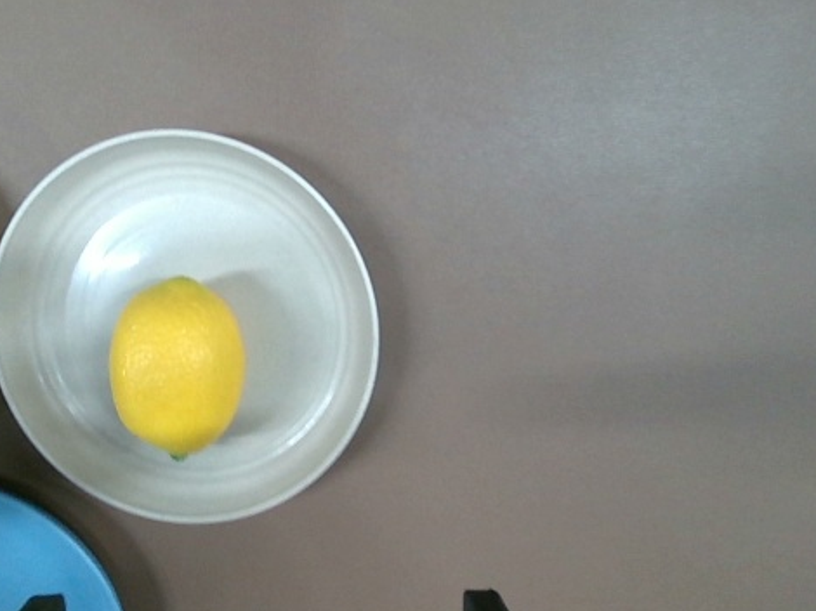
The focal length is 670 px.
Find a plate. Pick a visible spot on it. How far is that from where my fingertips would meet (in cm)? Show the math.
Where the fingertips would meet: at (267, 601), depth ≈ 16.4 cm
Plate: at (146, 207), depth ≈ 33.4 cm
Ahead = object depth - fingertip depth = 33.4 - 16.4 = 17.0 cm
Right of the fingertips ≈ -7.1 cm
Down from the fingertips ≈ -13.4 cm
Distance = sqrt(ahead^2 + right^2 + down^2) = sqrt(17.0^2 + (-7.1)^2 + (-13.4)^2) = 22.8 cm
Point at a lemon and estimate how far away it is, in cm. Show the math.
Position in the image: (177, 349)
Opposite edges: (140, 438), (213, 292)
Size in pixels = sqrt((213 - 140)^2 + (438 - 292)^2) = 163 px
True size ≈ 7.5 cm
Distance from the camera = focal length * true size / size in pixels = 670 * 7.5 / 163 = 30.8 cm
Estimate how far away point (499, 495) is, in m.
0.353
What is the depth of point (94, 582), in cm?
36.9
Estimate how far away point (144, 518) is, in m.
0.378
